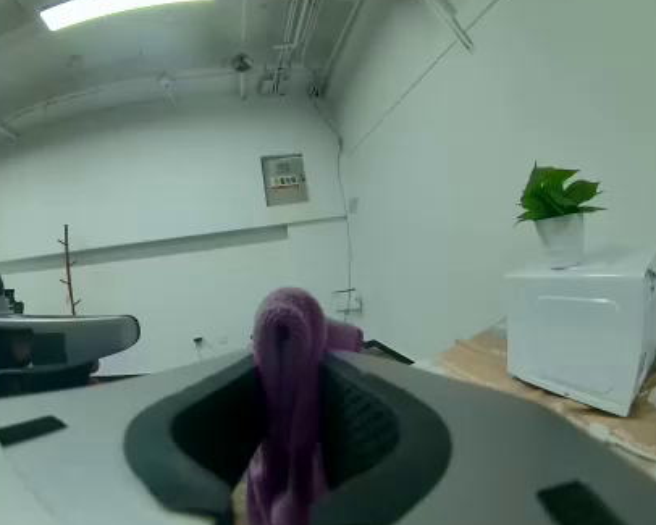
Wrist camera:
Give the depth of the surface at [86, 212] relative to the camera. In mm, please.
1750 millimetres
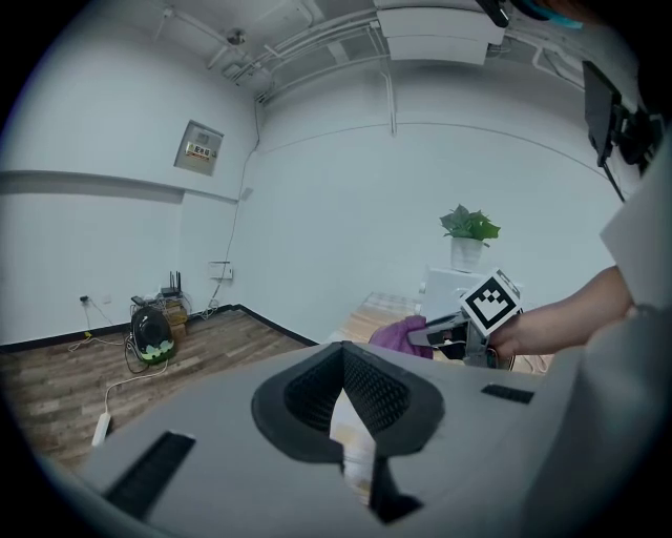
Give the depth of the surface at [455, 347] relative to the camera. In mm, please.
213 millimetres
